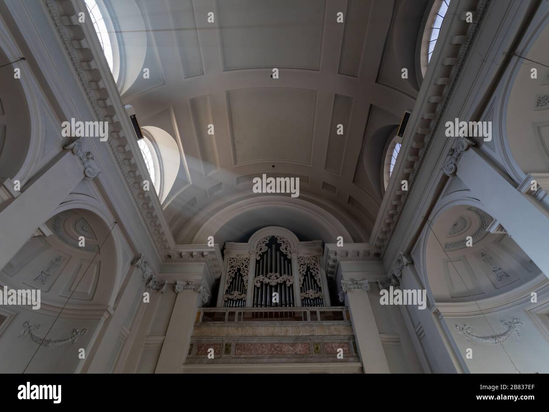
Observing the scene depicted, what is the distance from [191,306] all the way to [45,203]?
4707 millimetres

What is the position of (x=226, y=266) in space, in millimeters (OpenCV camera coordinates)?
(-1716, 2162, 10049)

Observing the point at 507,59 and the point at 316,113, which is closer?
the point at 507,59

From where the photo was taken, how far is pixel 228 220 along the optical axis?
1084 cm

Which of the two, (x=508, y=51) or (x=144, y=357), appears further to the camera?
(x=144, y=357)

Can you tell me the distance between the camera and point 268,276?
9681 millimetres

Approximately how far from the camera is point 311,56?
8080 mm

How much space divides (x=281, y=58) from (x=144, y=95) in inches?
158

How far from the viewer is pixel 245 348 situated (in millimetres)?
7352

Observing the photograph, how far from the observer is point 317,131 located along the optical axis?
32.0ft

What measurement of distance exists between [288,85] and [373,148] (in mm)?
3335

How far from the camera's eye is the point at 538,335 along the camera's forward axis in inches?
226

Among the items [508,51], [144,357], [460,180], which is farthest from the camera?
[144,357]

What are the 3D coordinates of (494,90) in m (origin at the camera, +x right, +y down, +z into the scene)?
(3.41, -1.79, 4.34)

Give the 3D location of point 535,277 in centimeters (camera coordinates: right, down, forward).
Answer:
(541, 148, 579)

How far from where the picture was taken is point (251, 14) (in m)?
7.34

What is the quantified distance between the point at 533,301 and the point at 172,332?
8.24 meters

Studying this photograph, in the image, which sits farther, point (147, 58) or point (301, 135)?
point (301, 135)

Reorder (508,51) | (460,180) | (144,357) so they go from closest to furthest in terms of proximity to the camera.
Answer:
(508,51)
(460,180)
(144,357)

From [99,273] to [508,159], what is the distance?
27.4 feet

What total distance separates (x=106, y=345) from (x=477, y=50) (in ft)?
29.4

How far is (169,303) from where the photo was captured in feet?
26.5

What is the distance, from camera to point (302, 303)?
889cm
